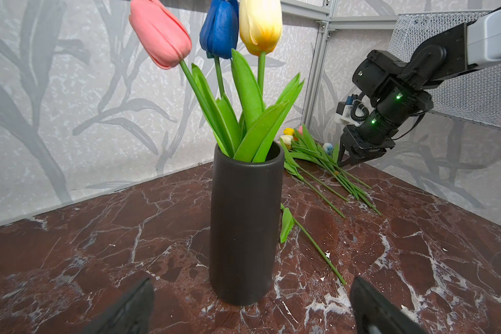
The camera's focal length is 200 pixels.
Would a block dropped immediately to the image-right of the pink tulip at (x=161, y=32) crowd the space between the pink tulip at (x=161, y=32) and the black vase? yes
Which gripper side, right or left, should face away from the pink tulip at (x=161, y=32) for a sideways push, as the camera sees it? right
